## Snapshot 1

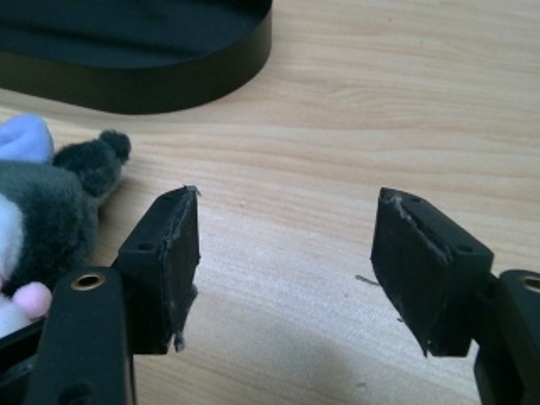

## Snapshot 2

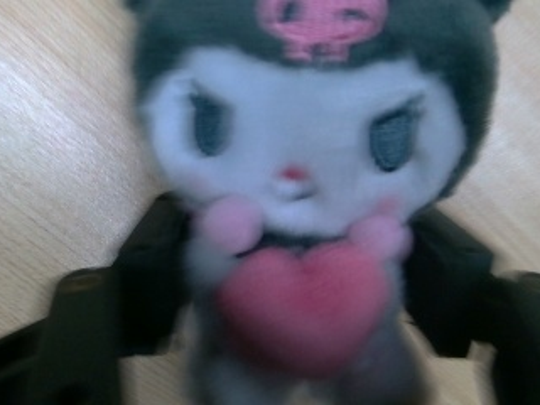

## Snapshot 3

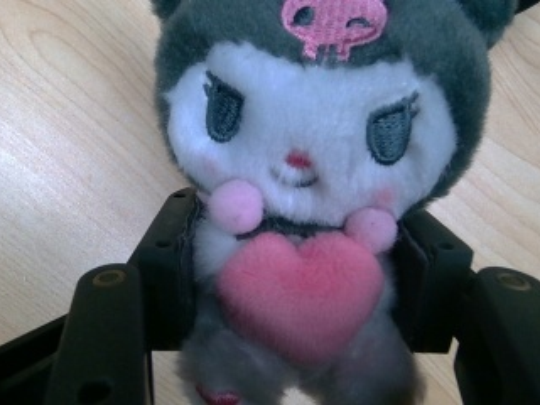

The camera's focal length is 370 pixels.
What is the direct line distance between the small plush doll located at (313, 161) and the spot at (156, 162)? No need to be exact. 11 cm
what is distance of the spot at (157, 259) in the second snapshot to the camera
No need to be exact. 7 cm
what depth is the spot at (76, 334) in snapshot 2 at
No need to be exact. 5 cm
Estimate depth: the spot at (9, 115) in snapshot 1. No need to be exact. 21 cm
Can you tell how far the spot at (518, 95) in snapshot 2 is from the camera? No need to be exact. 11 cm
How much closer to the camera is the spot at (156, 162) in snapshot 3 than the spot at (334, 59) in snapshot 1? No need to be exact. 8 cm
